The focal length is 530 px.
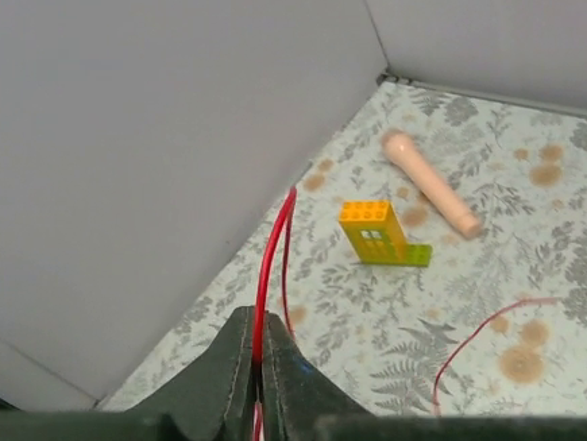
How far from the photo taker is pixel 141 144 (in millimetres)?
737

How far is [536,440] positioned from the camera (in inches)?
1.30

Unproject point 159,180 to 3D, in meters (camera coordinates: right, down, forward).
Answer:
(-0.196, -0.059, 0.773)

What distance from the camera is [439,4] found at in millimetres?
854

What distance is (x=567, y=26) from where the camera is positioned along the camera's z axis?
74.4 centimetres

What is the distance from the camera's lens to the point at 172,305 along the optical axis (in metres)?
0.85

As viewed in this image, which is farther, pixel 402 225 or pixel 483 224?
pixel 402 225

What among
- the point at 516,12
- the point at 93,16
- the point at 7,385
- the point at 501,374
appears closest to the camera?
the point at 501,374

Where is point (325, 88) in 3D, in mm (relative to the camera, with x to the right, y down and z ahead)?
(55, -229, 947)

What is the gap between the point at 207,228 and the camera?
857 mm

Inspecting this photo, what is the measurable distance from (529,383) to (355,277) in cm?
26.8

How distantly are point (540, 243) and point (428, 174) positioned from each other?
18.1 cm

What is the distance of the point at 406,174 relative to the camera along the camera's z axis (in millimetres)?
846

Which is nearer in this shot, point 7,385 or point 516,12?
point 7,385

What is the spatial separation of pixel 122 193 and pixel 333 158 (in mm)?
376

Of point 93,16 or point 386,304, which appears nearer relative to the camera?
point 93,16

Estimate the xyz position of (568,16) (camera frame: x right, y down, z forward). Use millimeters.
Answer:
(362, -267, 732)

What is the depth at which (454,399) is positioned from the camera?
1.977 ft

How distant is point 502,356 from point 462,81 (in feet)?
1.71

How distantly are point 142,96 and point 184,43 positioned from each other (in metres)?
0.10

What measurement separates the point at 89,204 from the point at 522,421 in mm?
737

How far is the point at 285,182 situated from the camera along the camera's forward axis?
946mm

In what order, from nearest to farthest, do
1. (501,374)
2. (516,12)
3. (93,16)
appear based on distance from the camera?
(501,374) < (93,16) < (516,12)
